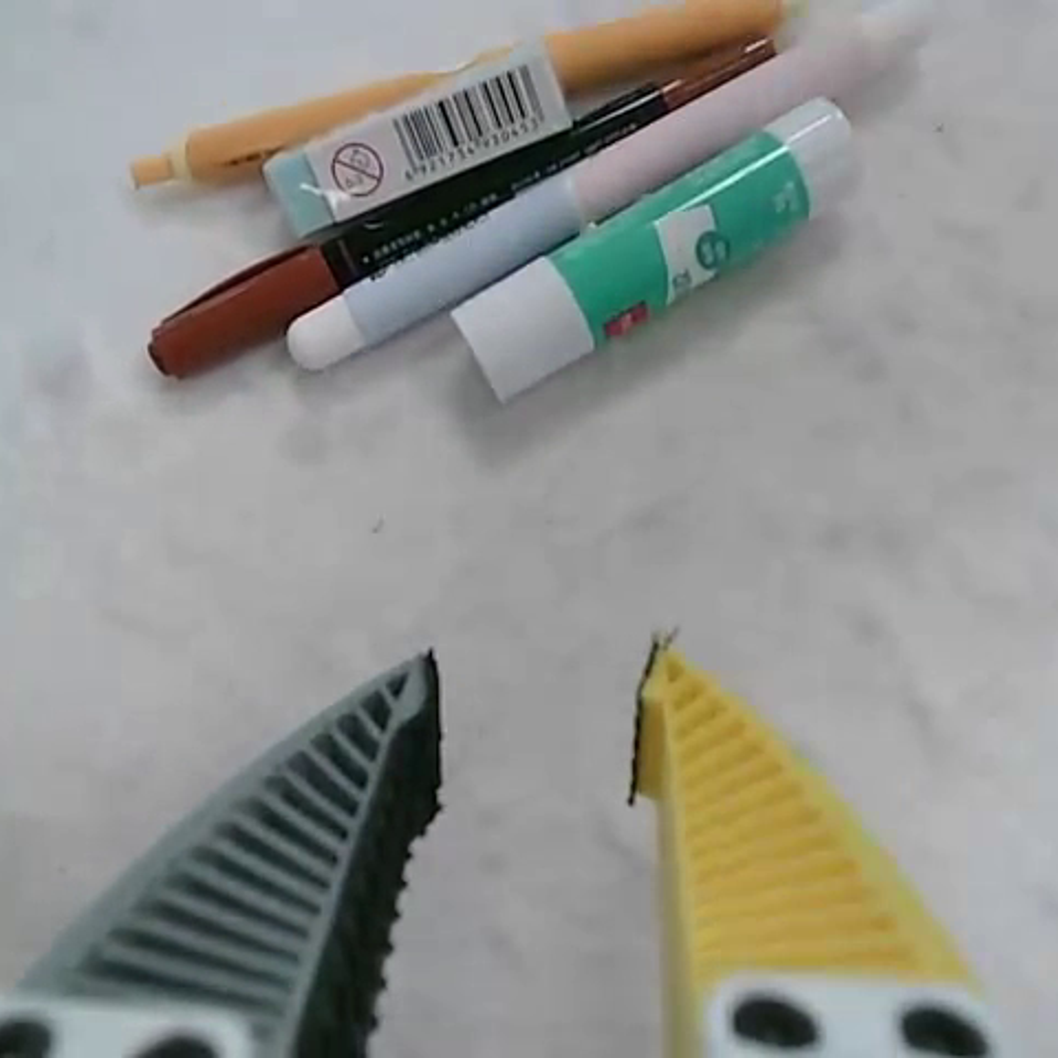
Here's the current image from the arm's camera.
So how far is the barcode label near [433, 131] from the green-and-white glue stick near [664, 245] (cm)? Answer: 5.6 cm.
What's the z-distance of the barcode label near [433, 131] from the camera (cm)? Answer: 20.7 cm.
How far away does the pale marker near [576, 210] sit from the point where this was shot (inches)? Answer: 8.2 in.
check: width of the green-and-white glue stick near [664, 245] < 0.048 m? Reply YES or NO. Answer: YES.
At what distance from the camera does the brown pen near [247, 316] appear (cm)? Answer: 20.9 cm.
